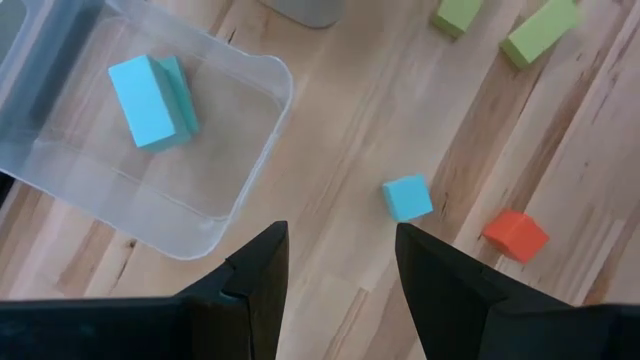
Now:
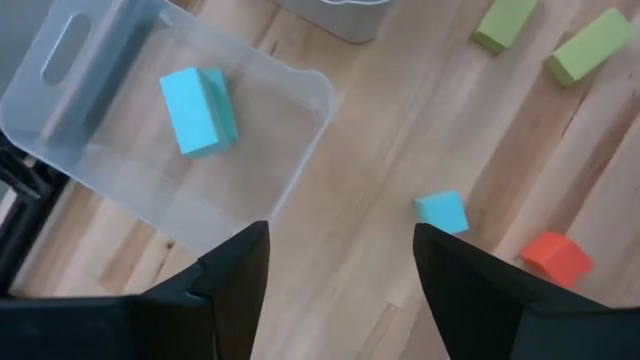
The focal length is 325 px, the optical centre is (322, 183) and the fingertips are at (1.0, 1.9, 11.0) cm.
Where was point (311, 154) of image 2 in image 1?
[273, 144]
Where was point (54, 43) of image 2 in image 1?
out of view
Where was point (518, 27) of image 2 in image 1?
[475, 11]
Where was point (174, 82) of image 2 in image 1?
[124, 72]
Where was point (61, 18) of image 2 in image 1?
out of view
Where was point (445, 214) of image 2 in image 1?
[411, 197]
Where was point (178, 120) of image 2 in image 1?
[131, 112]
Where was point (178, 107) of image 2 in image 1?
[130, 98]
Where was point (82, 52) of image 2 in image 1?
[18, 39]
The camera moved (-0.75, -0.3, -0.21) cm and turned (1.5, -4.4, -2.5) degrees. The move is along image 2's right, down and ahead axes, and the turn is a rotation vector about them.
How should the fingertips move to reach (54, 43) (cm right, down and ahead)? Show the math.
In image 1: out of view, so can't triangulate
Estimated depth ≈ 21.7 cm
Right of the camera ≈ -18.1 cm
Down from the camera ≈ -9.5 cm
Offset = (right, down, depth) - fingertips = (-18.1, -9.5, 21.7) - (1.0, 1.9, 11.0) = (-19.1, -11.4, 10.7) cm
Between the fingers? no
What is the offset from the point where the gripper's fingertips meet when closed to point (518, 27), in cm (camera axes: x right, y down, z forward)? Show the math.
In image 1: (475, 11)
Lens distortion: small
With the camera's turn undone = (475, 11) rotated by (-1.5, 4.4, 2.5) degrees = (512, 22)
Parallax in x = 512 - 518 = -6 px, too small to triangulate
Estimated depth ≈ 25.7 cm
Right of the camera ≈ 15.7 cm
Down from the camera ≈ -12.5 cm
Offset = (right, down, depth) - fingertips = (15.7, -12.5, 25.7) - (1.0, 1.9, 11.0) = (14.7, -14.4, 14.7) cm
Between the fingers? no
